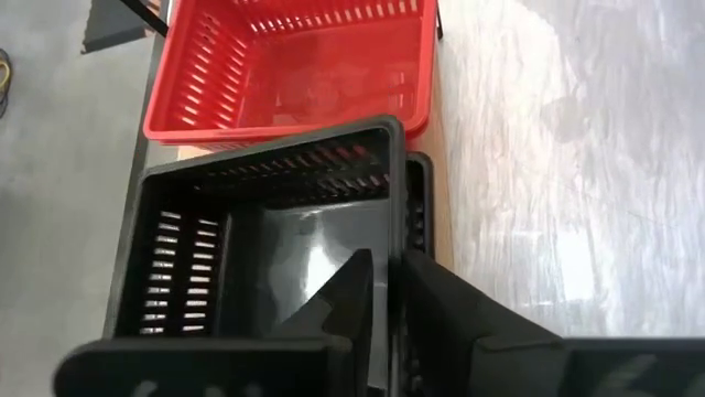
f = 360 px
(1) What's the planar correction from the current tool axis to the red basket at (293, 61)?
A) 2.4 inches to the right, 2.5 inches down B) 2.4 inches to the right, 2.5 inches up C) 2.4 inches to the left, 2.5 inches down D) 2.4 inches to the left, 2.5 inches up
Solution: D)
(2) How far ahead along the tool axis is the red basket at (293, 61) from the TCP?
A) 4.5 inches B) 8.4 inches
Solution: B)
